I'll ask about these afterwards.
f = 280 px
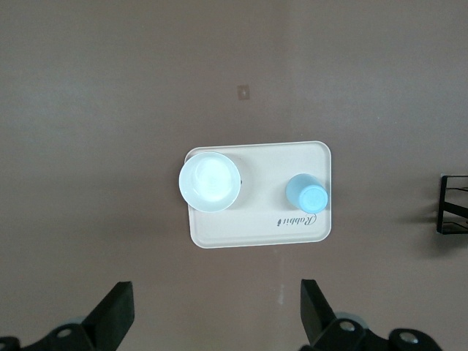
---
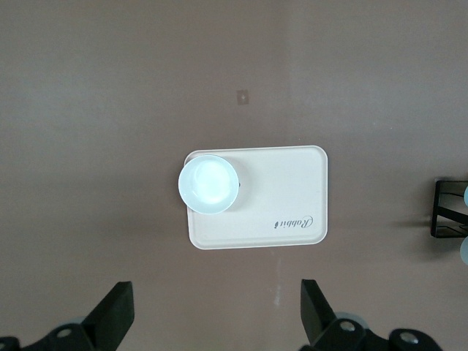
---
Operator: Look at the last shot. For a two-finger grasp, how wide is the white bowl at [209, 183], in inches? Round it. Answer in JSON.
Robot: {"estimate_in": 5}
